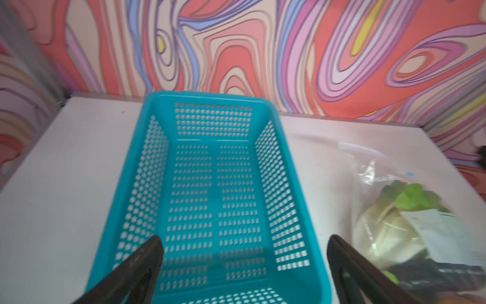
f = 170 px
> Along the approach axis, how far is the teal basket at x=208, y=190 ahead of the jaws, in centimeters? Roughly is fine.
22 cm
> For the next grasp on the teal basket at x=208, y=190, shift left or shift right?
left
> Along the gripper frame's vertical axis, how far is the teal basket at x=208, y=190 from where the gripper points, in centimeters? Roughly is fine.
14 cm down
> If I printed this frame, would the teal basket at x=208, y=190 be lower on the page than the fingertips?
no
